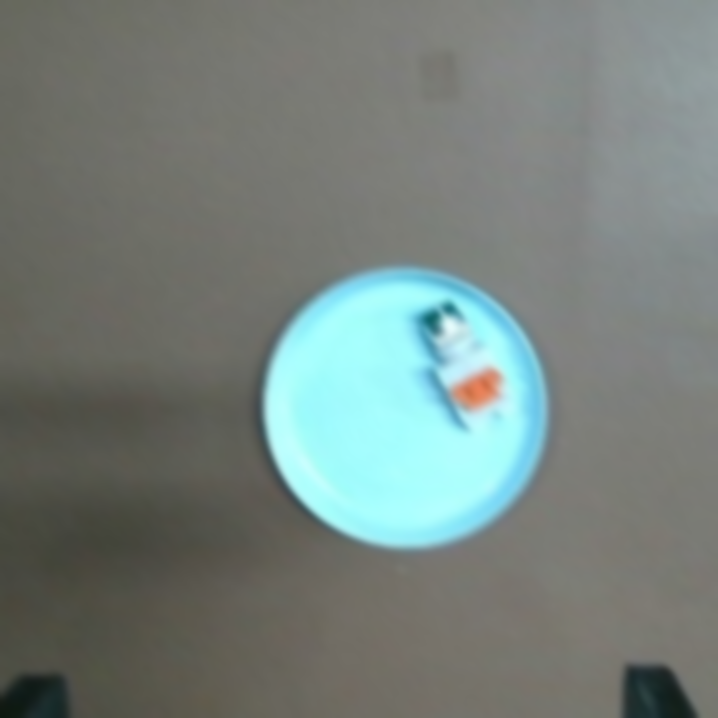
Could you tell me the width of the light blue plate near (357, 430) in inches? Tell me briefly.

In reality, the light blue plate near (357, 430) is 7.3in wide.

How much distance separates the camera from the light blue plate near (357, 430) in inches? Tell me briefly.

The distance from the camera to the light blue plate near (357, 430) is 24.7in.

